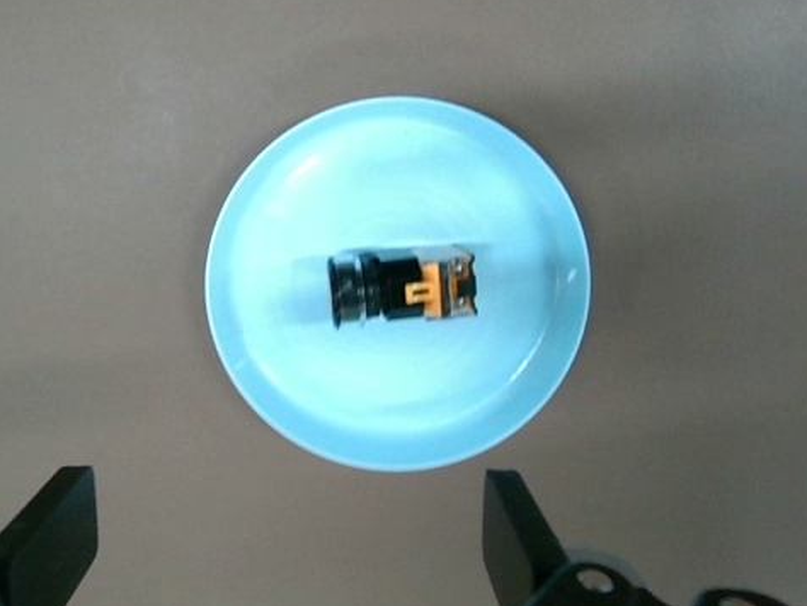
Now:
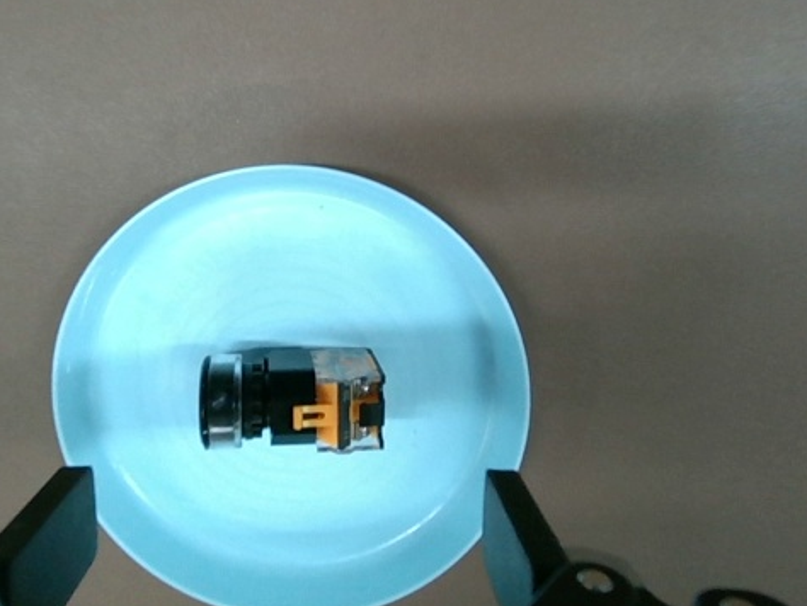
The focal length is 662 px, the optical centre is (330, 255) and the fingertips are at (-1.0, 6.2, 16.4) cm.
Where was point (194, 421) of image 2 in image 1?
[326, 309]
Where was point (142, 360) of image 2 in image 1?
[273, 272]
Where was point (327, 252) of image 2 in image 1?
[416, 168]
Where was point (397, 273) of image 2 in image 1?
[474, 181]
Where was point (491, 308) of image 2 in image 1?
[552, 201]
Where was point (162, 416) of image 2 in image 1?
[291, 317]
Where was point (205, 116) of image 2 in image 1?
[306, 69]
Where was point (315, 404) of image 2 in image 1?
[422, 281]
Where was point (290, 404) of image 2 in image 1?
[402, 282]
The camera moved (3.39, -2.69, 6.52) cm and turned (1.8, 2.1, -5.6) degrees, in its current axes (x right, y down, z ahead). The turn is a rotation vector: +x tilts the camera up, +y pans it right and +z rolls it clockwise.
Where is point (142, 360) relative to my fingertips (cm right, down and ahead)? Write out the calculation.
Same point in image 1: (273, 272)
Lens distortion: small
Corrected for the turn = (273, 272) rotated by (-1.8, -2.1, 5.6) degrees = (246, 286)
Shift in x = 246 - 142 = 104 px
Pixels from centre = 246 - 330 = -84 px
Depth = (focal length * move right - pixels from centre * move ahead) / shift = (662 * 3.39 - (-84) * 6.52) / 104 = (2244.18 - (-547.68)) / 104 = 2791.86 / 104 = 26.8 cm
Right of the camera = (x - centre x) * depth / focal length = (142 - 330) * 26.8 / 662 = -7.6 cm
Down from the camera = (y - centre y) * depth / focal length = (360 - 255) * 26.8 / 662 = 4.3 cm
Offset = (right, down, depth) - fingertips = (-7.6, 4.3, 26.8) - (-1.0, 6.2, 16.4) = (-6.6, -1.9, 10.4) cm
If I closed now, would that point be between the fingertips? no
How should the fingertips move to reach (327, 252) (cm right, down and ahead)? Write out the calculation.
Same point in image 1: (416, 168)
Lens distortion: small
Corrected for the turn = (416, 168) rotated by (-1.8, -2.1, 5.6) degrees = (398, 197)
Shift in x = 398 - 327 = 71 px
Pixels from centre = 398 - 330 = 68 px
Depth = (focal length * move right - pixels from centre * move ahead) / shift = (662 * 3.39 - 68 * 6.52) / 71 = (2244.18 - 443.36) / 71 = 1800.82 / 71 = 25.4 cm
Right of the camera = (x - centre x) * depth / focal length = (327 - 330) * 25.4 / 662 = -0.1 cm
Down from the camera = (y - centre y) * depth / focal length = (252 - 255) * 25.4 / 662 = -0.1 cm
Offset = (right, down, depth) - fingertips = (-0.1, -0.1, 25.4) - (-1.0, 6.2, 16.4) = (0.9, -6.3, 9.0) cm
If I closed now, would that point be between the fingertips? no
